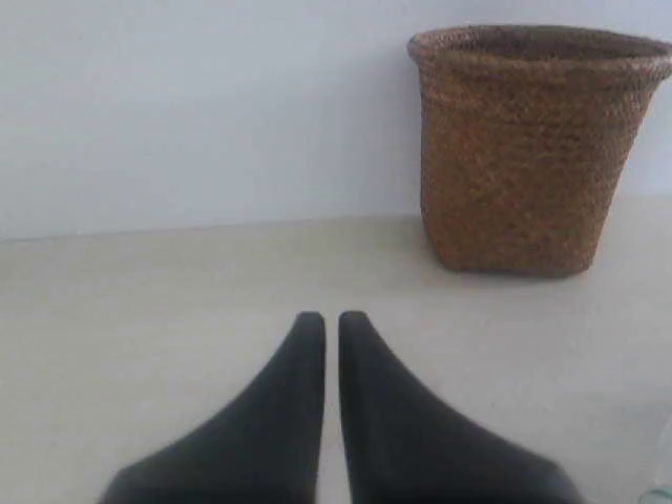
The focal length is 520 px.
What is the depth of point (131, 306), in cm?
51.5
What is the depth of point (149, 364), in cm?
43.6
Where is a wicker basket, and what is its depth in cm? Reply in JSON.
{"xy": [532, 109], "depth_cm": 45.4}
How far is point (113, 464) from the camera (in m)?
0.347
